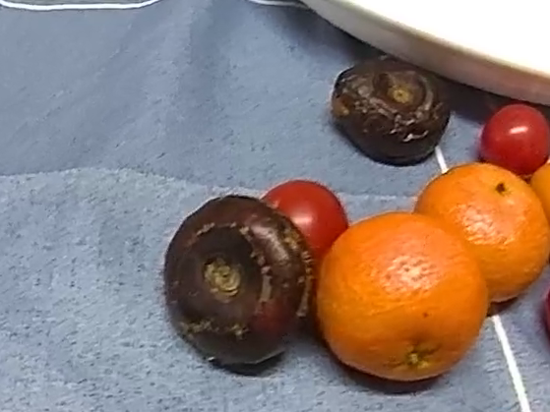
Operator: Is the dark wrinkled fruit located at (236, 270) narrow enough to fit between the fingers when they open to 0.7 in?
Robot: No.
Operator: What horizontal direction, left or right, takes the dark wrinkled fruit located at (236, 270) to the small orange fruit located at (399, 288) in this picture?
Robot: Right.
